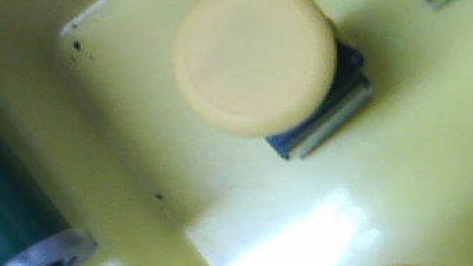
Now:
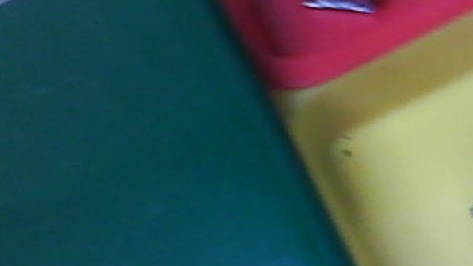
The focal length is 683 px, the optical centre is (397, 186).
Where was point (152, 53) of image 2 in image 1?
out of view
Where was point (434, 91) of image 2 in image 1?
out of view
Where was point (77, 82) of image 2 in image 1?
out of view
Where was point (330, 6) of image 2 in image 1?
out of view
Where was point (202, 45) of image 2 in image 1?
out of view
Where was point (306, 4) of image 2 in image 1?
out of view
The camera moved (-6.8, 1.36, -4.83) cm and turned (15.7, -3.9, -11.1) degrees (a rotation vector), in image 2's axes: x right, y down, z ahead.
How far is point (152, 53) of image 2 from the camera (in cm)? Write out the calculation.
In image 1: out of view, so can't triangulate
Depth by eye ≈ 24.5 cm
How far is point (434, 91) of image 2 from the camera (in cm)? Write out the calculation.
In image 1: out of view, so can't triangulate
Depth by eye ≈ 30.6 cm
